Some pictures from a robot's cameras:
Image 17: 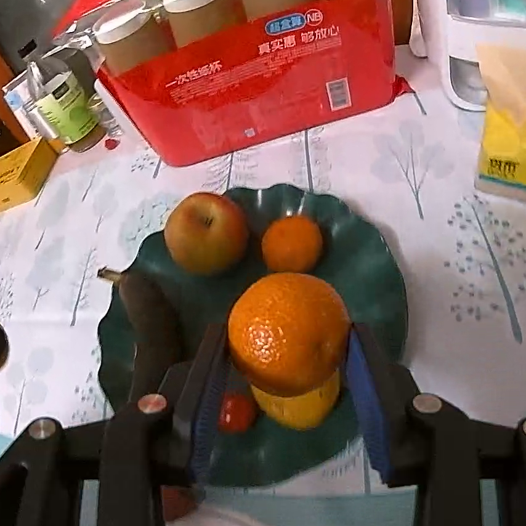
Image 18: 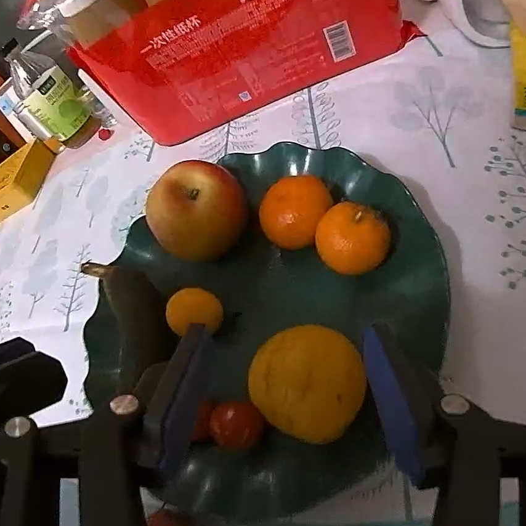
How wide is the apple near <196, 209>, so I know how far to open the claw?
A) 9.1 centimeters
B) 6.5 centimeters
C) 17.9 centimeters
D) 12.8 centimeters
B

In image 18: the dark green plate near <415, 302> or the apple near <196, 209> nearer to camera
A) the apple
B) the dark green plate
B

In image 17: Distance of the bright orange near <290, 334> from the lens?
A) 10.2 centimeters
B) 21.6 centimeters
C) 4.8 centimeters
A

